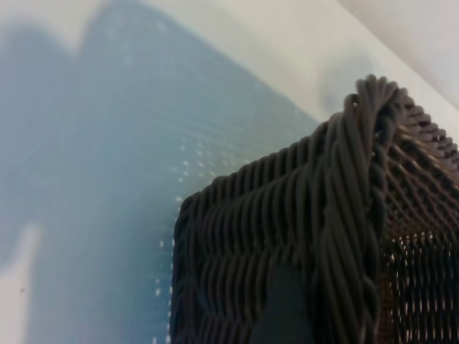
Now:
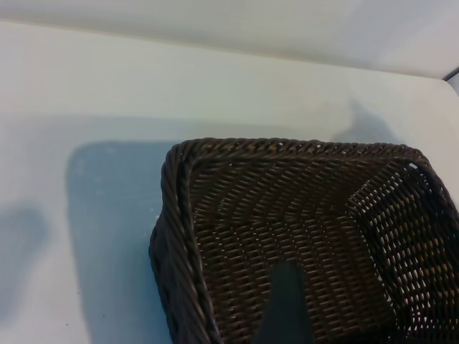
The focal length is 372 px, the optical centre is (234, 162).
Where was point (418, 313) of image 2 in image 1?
out of view
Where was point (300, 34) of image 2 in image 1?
[425, 33]
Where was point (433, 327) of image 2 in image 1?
out of view
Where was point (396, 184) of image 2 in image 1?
out of view
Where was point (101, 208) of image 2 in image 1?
[95, 206]
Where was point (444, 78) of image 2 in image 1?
out of view
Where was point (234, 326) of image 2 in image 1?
out of view
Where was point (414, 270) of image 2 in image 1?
out of view
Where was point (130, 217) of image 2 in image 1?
[138, 236]
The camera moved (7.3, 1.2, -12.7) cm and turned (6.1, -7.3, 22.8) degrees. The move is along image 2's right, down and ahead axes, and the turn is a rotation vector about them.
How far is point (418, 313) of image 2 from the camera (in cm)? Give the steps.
Match in image 1: out of view, so can't triangulate
Estimated depth ≈ 32.8 cm
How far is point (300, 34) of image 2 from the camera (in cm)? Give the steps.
Match in image 1: (425, 33)
Lens distortion: small
Corrected for the turn = (425, 33) rotated by (-6.1, 7.3, -22.8) degrees = (417, -6)
Shift in x = 417 - 300 = 117 px
Pixels from centre = 417 - 234 = 183 px
Depth = (focal length × move right - pixels from centre × move ahead) / shift = (372 × 7.3 - 183 × (-12.7)) / 117 = (2715.6 - (-2324.1)) / 117 = 5039.7 / 117 = 43.1 cm
